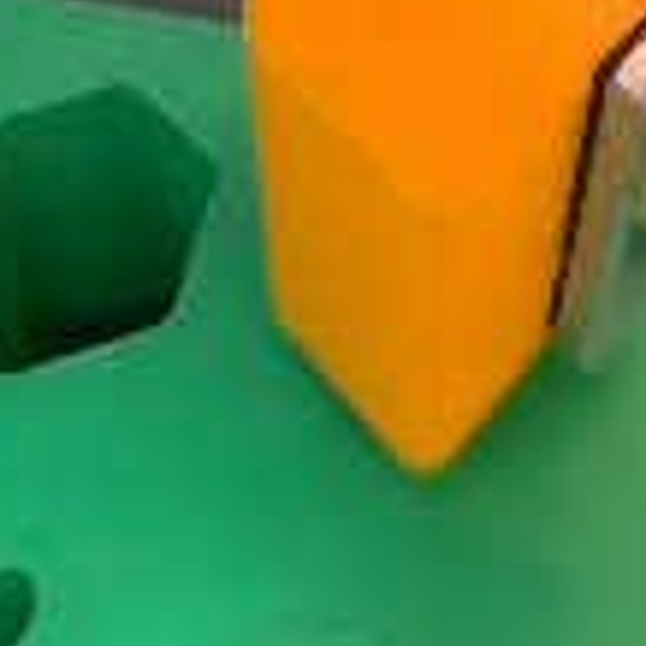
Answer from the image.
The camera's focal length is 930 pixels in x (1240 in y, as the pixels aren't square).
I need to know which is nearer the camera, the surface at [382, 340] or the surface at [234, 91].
surface at [382, 340]

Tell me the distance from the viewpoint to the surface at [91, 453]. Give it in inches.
5.7

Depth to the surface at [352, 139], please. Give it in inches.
4.2

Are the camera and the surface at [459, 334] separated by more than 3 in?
yes

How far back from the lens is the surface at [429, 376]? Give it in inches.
4.6

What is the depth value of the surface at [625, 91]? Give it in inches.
4.2

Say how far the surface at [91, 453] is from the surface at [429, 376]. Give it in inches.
2.3

